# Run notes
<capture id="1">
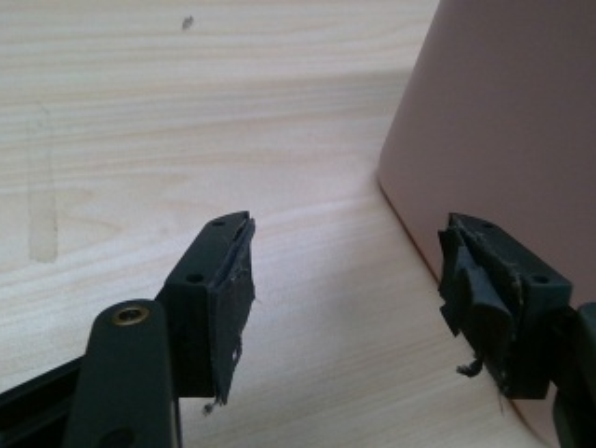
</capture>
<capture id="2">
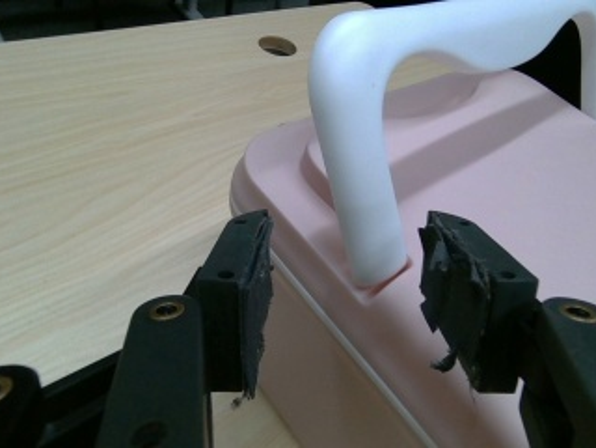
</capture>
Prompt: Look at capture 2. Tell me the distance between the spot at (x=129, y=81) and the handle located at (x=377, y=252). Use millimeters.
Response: 371

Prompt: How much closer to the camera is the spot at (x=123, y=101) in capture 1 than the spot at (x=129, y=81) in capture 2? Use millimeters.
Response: 200

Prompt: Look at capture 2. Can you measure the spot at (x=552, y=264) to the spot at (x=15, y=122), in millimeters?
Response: 393

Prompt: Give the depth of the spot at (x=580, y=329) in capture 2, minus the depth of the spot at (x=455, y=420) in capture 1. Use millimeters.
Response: -78

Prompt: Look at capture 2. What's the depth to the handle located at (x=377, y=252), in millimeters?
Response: 126

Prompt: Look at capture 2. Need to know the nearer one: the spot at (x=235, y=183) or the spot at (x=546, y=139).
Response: spot at (x=235, y=183)

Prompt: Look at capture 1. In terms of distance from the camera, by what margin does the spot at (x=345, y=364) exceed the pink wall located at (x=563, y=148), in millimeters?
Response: 40

